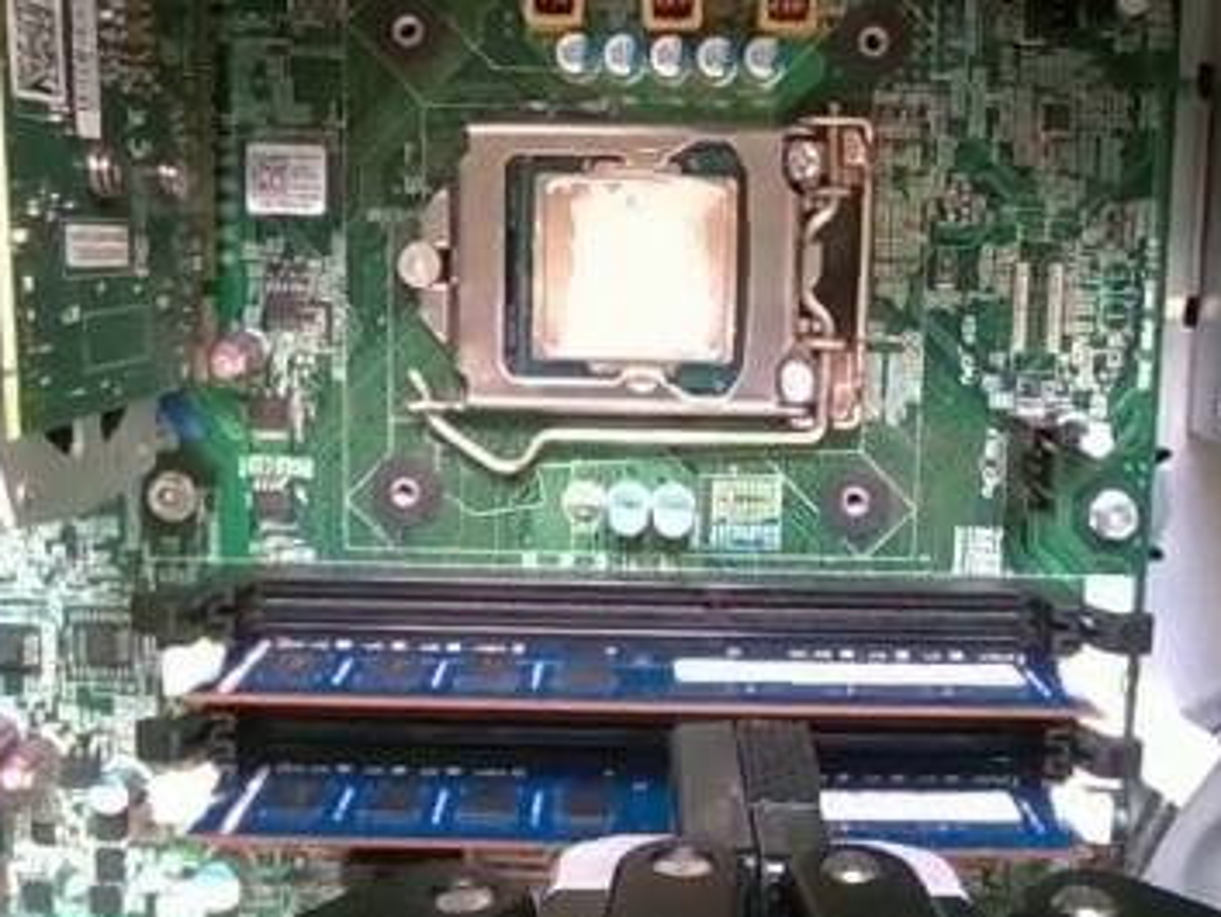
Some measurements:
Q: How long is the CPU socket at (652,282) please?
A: About 7.3 centimeters
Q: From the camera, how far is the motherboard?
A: About 22.0 centimeters
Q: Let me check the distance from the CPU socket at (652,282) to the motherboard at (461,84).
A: About 4.4 centimeters
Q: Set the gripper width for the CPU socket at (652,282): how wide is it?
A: About 5.1 centimeters
